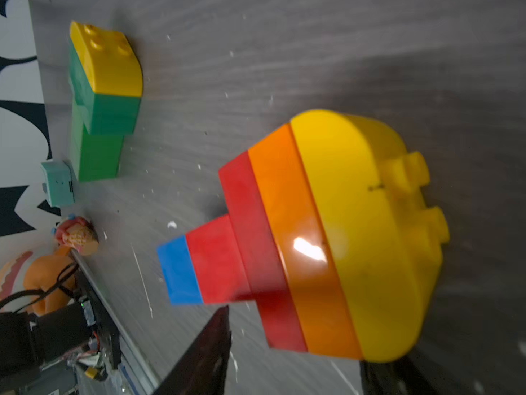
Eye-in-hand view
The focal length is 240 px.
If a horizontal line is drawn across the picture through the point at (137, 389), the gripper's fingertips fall above it.
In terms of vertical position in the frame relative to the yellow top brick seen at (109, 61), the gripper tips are further down.
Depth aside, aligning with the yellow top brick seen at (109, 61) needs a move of 13.9cm to the left and 8.1cm up.
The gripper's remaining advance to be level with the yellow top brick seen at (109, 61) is 13.0cm.
